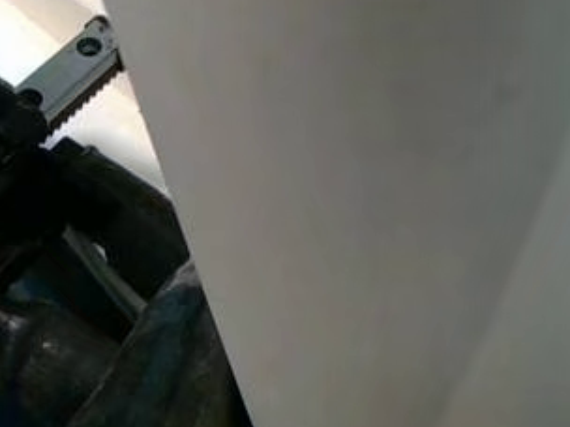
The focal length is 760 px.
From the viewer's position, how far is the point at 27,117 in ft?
0.50

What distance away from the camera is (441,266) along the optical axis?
53mm

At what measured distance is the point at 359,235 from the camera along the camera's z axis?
5.3 centimetres

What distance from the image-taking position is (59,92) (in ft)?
0.53

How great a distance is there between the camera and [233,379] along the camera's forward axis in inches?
2.54

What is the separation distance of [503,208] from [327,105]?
14mm

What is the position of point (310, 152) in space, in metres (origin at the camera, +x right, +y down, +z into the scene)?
(0.002, -0.004, 0.052)

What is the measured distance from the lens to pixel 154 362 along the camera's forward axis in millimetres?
65

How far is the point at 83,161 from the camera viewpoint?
16.3 centimetres

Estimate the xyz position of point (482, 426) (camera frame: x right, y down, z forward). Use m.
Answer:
(0.015, 0.016, 0.058)

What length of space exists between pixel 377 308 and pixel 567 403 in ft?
0.06

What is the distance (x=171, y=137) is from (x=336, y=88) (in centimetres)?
1.3

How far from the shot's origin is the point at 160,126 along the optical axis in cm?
5.7

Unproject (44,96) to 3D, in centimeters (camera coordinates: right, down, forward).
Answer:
(-4.9, -2.4, 15.9)

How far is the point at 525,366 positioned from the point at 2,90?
12.3 centimetres

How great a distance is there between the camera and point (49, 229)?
6.52 inches
